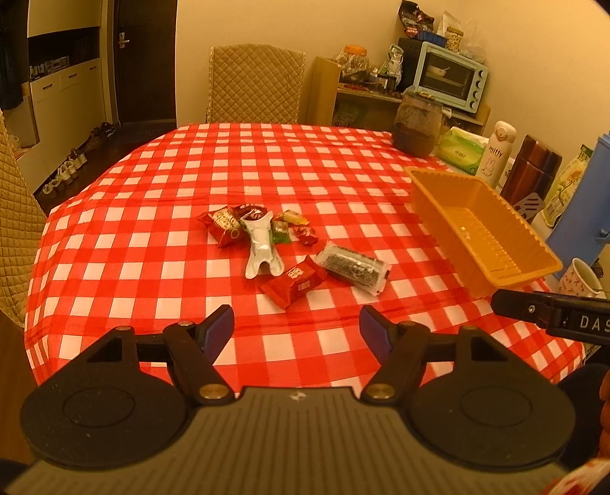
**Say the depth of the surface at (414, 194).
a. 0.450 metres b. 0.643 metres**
a.

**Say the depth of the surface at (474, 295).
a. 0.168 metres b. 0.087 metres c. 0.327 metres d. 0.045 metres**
c.

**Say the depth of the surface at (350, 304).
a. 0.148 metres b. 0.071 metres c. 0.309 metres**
c.

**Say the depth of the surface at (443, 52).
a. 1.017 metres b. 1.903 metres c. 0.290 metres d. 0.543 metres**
a.

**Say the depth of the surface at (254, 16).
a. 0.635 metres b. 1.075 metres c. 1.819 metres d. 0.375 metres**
b.

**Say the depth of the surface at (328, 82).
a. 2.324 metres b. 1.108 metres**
b.

